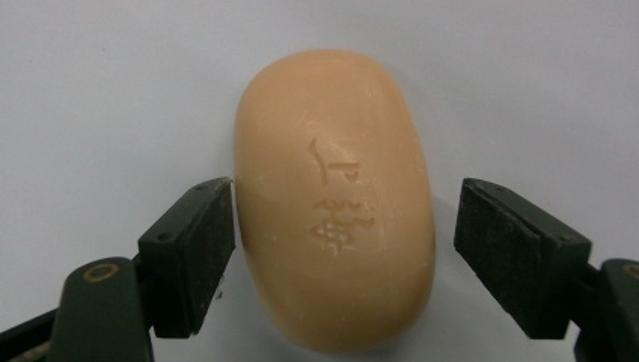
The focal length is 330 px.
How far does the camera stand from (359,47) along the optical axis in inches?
4.66

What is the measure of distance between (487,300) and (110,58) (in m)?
0.160

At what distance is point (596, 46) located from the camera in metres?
0.119

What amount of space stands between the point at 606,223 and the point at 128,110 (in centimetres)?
17.4

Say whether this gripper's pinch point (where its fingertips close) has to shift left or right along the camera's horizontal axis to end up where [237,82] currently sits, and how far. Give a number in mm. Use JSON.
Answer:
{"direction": "left", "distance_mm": 38}

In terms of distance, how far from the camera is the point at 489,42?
119 millimetres

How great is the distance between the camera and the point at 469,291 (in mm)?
113

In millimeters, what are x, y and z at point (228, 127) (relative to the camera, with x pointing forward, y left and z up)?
(116, 32, 19)

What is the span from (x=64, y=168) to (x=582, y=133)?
0.186 meters

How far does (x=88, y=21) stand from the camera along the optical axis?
120 mm

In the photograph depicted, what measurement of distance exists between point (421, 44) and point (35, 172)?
14.6cm

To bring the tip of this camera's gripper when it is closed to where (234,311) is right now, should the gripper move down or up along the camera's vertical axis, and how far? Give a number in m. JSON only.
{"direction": "down", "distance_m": 0.039}

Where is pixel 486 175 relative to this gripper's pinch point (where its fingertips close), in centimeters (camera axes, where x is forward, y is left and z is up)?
(0.3, -5.0, 0.8)

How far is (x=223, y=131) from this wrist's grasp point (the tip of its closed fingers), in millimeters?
49

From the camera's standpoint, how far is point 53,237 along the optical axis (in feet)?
0.372

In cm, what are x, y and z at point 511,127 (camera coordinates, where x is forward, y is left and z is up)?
(11.7, -6.9, 1.9)

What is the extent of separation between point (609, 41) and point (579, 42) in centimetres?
1.1

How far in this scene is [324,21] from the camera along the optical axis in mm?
119

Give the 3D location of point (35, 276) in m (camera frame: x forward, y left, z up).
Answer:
(0.112, 0.098, -0.033)

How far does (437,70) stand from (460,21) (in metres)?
0.020

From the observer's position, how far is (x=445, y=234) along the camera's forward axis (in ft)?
0.378

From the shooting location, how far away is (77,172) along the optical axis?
115 millimetres
